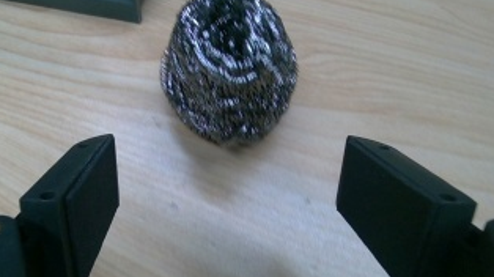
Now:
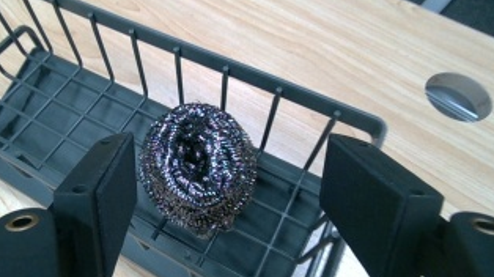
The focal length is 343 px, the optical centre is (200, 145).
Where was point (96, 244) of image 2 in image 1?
on the gripper
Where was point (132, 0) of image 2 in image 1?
out of view
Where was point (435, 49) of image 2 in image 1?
out of view
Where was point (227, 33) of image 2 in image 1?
out of view
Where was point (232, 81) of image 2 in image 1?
out of view
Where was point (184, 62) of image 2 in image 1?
out of view
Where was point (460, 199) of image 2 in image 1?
out of view
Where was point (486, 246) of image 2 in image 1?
on the gripper
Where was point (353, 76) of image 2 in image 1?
out of view
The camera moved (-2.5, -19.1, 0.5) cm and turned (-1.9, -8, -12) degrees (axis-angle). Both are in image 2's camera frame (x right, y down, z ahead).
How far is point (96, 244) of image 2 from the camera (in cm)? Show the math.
Same point in image 1: it moves with the camera, so can't triangulate
Depth by eye: about 7.0 cm
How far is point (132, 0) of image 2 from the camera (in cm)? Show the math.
Same point in image 1: out of view, so can't triangulate
Depth by eye: about 33.6 cm
